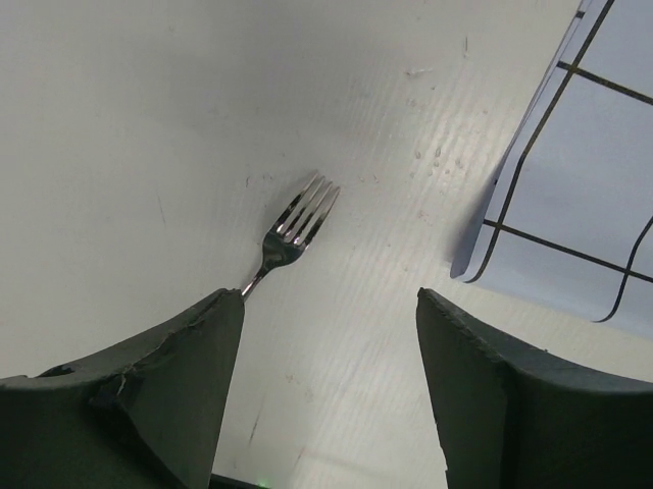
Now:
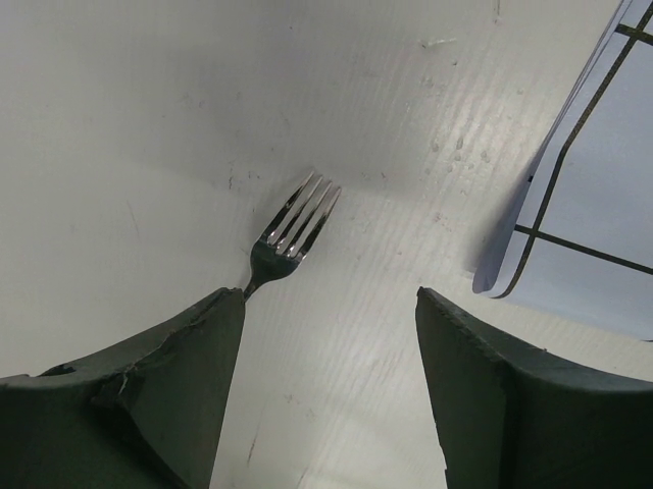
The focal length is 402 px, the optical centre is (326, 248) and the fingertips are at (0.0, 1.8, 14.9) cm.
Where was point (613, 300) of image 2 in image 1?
[566, 284]
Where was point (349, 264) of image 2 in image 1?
[346, 253]
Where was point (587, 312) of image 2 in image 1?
[545, 295]
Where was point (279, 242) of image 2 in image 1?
[286, 233]
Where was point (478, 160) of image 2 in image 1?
[453, 166]
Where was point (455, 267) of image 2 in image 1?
[436, 257]
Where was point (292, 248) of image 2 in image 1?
[298, 238]
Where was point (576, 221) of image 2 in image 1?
[533, 216]
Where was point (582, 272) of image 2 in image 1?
[539, 260]
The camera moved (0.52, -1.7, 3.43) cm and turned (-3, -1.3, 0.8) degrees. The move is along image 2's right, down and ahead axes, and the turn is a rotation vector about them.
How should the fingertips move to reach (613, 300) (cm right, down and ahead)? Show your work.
In image 1: (566, 284)
Lens distortion: small
Corrected for the turn = (566, 284) rotated by (3, 1.3, -0.8) degrees = (578, 260)
Shift in y = 260 − 300 = -40 px
Pixels from centre = 260 − 248 = 12 px
Depth = (focal length × move down − pixels from centre × move ahead) / shift = (402 × (-1.7) − 12 × 3.43) / (-40) = (-683.4 − 41.16) / (-40) = -724.56 / (-40) = 18.1 cm
Right of the camera ≈ 13.1 cm
Down from the camera ≈ 2.4 cm
From the fingertips = (right, down, depth) − fingertips = (13.1, 2.4, 18.1) − (0.0, 1.8, 14.9) = (13.1, 0.6, 3.2) cm
Would closing now pinch that exact spot? no
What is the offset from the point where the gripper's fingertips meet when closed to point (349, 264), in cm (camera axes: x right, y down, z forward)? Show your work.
In image 1: (346, 253)
Lens distortion: small
Corrected for the turn = (346, 253) rotated by (3, 1.3, -0.8) degrees = (355, 232)
Shift in y = 232 − 264 = -32 px
Pixels from centre = 232 − 248 = -16 px
Depth = (focal length × move down − pixels from centre × move ahead) / shift = (402 × (-1.7) − (-16) × 3.43) / (-32) = (-683.4 − (-54.88)) / (-32) = -628.52 / (-32) = 19.6 cm
Right of the camera = (x − centre x) × depth / focal length = (349 − 326) × 19.6 / 402 = 1.1 cm
Down from the camera = (y − centre y) × depth / focal length = (264 − 248) × 19.6 / 402 = 0.8 cm
From the fingertips = (right, down, depth) − fingertips = (1.1, 0.8, 19.6) − (0.0, 1.8, 14.9) = (1.1, -1.0, 4.7) cm
Would closing now pinch that exact spot? no
